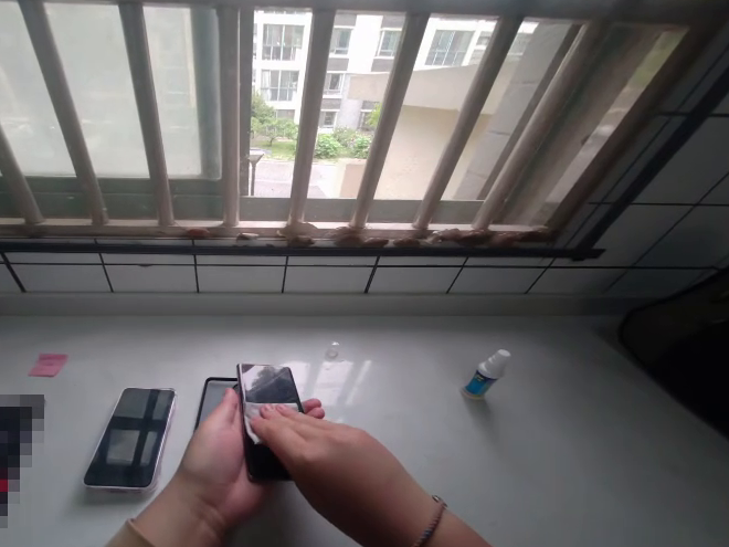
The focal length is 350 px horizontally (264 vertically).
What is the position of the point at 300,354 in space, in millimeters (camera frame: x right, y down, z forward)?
(-99, 171, 555)

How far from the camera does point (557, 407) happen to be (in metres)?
0.574

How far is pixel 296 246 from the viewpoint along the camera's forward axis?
56.1 cm

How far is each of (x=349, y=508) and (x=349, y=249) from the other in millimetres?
435

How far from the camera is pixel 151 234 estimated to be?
480 mm

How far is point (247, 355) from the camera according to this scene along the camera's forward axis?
1.725ft

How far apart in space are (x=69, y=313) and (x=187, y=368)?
287 millimetres

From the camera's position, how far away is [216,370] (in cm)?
47.9

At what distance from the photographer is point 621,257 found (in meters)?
0.759

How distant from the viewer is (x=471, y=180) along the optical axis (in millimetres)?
886

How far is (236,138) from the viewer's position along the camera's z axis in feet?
1.438

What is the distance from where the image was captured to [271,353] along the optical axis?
538mm

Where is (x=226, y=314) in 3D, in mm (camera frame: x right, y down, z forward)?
(-240, 99, 593)

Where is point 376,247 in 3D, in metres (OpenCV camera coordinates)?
(0.017, -0.056, 0.610)

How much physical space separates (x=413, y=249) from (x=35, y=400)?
0.617 metres
